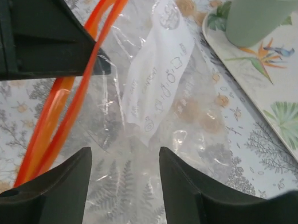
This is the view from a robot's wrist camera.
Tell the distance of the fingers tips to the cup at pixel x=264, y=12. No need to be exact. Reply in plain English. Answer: Estimated at 25 centimetres.
